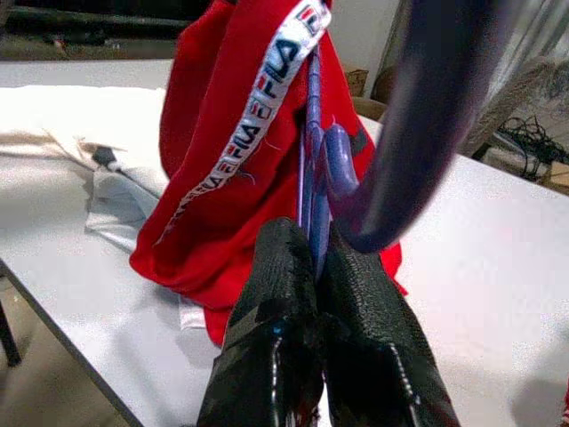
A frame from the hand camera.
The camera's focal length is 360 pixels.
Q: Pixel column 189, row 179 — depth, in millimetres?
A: 171 mm
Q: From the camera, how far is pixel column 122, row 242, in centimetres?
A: 31.4 cm
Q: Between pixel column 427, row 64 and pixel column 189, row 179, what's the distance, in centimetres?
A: 13.1 cm
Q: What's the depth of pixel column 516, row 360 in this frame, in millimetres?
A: 294 mm
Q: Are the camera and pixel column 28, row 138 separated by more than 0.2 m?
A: Yes
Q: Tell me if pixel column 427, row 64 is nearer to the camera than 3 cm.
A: No
